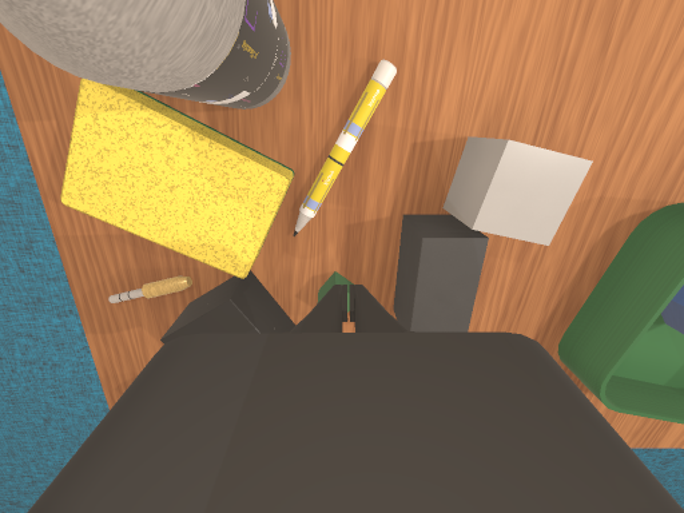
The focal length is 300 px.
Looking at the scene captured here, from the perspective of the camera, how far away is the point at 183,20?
6.9 centimetres

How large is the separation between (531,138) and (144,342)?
33.7 centimetres

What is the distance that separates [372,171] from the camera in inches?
8.24

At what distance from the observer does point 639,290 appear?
0.220 m

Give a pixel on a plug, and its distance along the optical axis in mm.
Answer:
(154, 289), 227 mm

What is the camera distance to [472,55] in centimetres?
18.4

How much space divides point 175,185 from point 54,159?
10.1cm

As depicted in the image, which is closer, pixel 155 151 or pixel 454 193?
pixel 155 151

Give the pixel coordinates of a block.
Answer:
[437, 273]

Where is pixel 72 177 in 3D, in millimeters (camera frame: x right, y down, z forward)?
(-149, -44, 168)

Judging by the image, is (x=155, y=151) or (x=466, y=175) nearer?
(x=155, y=151)

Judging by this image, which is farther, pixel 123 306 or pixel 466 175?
pixel 123 306

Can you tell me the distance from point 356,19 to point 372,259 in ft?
0.501

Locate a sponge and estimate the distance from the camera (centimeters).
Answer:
[170,178], 17.0 centimeters

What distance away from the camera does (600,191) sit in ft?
0.724

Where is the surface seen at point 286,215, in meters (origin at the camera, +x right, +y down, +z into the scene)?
(-0.040, -0.029, 0.219)

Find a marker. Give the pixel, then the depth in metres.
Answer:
[346, 142], 0.190 metres

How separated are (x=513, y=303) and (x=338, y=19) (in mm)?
244

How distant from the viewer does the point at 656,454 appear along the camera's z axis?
1682 millimetres

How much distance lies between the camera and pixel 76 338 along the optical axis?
124.3 centimetres

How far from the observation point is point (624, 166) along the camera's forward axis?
0.702 feet
